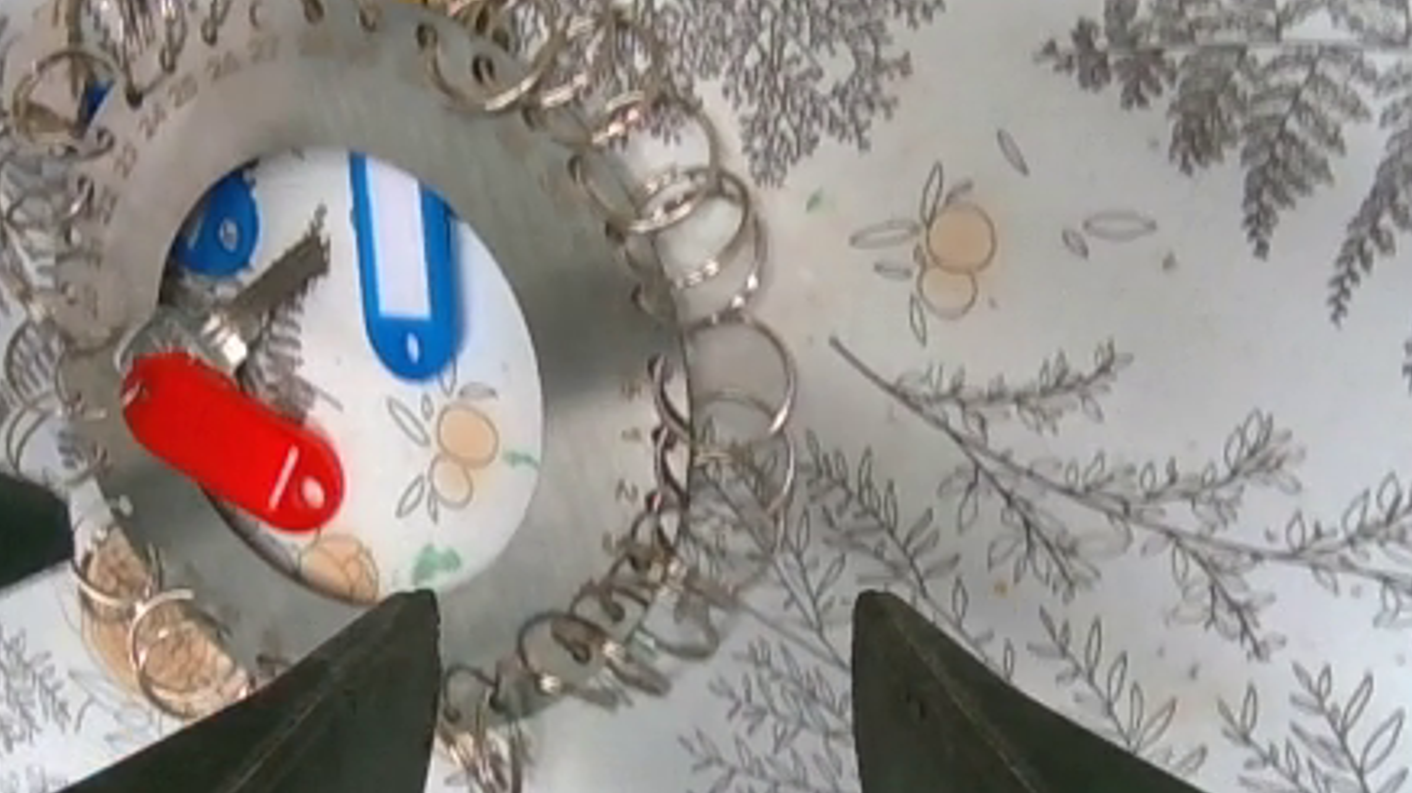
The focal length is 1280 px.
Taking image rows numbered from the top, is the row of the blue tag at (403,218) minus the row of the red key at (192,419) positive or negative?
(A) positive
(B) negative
B

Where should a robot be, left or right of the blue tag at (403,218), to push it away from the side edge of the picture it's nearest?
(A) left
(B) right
A

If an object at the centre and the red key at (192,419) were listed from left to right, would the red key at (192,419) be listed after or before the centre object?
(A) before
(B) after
A

